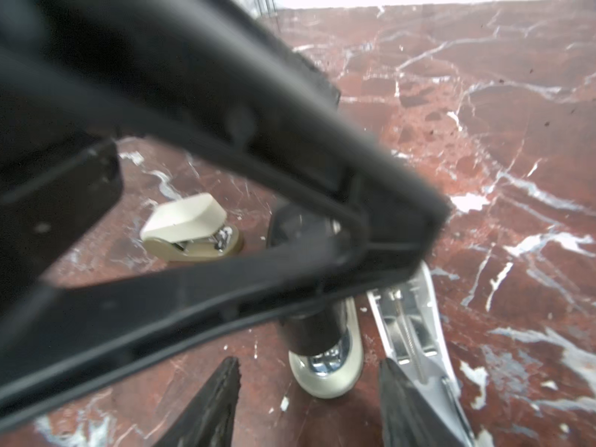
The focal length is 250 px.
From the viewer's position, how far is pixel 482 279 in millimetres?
134

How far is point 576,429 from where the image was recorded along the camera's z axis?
9.4 centimetres

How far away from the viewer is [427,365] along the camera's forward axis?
0.101 meters

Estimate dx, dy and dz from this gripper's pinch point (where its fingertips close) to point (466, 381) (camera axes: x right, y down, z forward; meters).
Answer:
(0.074, 0.015, 0.016)

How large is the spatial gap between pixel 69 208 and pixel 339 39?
0.435 meters

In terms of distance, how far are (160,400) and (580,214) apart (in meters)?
0.256

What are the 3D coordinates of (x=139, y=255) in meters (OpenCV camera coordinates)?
(-0.126, 0.024, 0.202)

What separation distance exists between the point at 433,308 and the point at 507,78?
0.847 ft

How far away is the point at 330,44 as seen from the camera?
383 mm

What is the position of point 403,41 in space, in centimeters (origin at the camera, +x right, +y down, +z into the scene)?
(14.2, -23.0, 33.8)

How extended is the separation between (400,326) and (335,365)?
34 millimetres

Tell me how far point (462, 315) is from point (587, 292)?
2.36 inches

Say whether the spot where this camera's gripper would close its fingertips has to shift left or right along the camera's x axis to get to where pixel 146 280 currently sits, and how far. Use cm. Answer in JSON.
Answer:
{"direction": "left", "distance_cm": 2.4}

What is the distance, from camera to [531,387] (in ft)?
0.340

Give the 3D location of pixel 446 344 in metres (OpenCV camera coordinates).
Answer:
(0.072, 0.055, 0.120)

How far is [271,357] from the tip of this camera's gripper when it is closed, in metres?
0.046

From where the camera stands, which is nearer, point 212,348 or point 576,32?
point 212,348

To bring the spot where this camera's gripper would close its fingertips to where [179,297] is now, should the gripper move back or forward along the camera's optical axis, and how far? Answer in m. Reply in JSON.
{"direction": "back", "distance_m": 0.058}

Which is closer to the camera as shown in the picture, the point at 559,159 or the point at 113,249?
the point at 559,159

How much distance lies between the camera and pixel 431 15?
0.371 metres

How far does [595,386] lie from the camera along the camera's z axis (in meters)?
0.100

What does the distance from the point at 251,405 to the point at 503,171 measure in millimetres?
211

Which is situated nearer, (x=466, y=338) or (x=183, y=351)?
(x=183, y=351)

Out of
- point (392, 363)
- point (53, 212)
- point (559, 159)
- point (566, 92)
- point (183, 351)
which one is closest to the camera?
point (183, 351)

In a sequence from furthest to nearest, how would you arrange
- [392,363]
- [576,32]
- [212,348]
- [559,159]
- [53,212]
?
1. [576,32]
2. [559,159]
3. [212,348]
4. [392,363]
5. [53,212]

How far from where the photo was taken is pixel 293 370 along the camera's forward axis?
124 mm

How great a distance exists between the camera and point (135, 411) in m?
0.133
